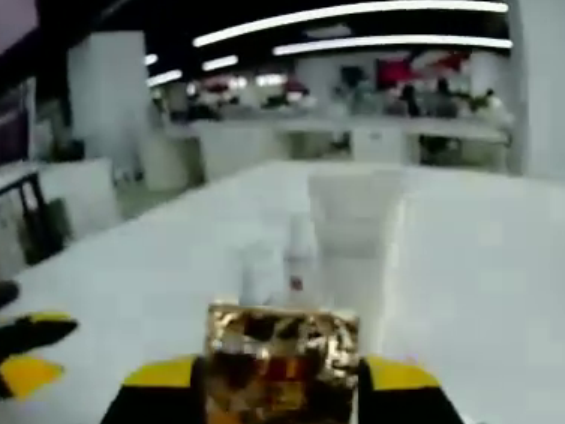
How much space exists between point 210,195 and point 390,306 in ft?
2.086

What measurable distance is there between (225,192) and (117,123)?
141.77 inches

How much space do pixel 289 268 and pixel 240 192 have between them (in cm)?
58.2

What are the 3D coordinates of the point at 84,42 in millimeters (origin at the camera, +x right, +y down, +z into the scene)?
(-2685, -2328, 3276)

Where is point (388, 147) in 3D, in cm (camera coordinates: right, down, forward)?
(81.1, -49.6, 231.1)

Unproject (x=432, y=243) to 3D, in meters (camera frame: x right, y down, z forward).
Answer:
(0.255, 0.053, 0.500)

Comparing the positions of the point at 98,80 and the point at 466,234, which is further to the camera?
the point at 98,80

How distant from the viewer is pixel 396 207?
17.9 centimetres

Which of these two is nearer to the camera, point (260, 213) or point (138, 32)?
point (260, 213)

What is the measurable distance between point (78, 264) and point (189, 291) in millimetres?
283

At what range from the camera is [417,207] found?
0.665 meters

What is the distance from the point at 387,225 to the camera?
0.182 metres

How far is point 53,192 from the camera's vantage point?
69.74 inches

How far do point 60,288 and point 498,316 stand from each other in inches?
26.60

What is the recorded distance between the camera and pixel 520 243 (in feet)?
1.515

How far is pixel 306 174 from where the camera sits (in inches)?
40.59

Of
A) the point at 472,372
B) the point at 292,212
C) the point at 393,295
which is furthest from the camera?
the point at 292,212

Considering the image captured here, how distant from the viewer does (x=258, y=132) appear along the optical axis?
2.826 metres

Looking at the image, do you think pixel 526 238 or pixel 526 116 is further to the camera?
pixel 526 116

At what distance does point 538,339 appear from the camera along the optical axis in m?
0.272

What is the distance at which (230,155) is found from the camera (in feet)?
9.948

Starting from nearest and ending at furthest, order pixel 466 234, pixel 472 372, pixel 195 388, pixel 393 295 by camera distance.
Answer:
1. pixel 195 388
2. pixel 472 372
3. pixel 393 295
4. pixel 466 234
